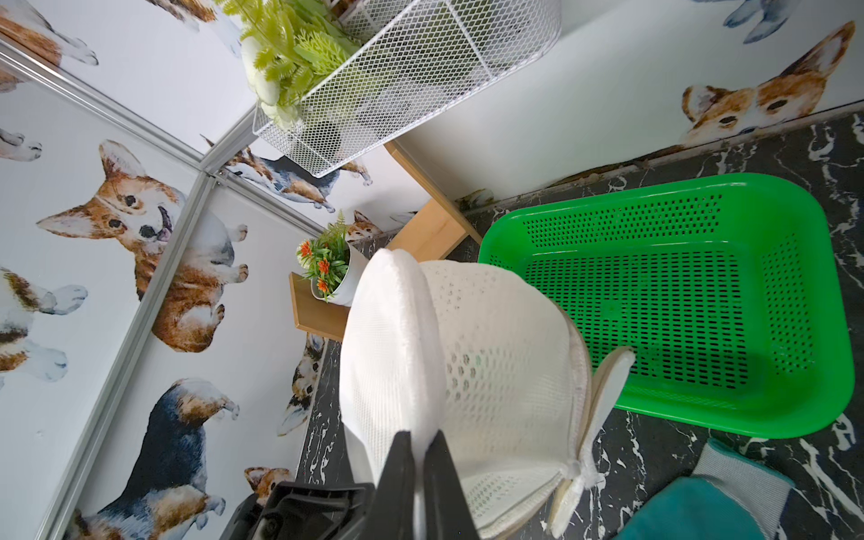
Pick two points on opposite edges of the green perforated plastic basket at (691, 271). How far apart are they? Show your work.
Physical span ~ 26.9 cm
Edges: (645, 188), (684, 421)
Span in the image = sqrt((684 - 645)**2 + (421 - 188)**2) = 236 px
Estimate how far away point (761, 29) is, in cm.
35.7
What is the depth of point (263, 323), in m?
0.813
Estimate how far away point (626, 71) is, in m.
0.421
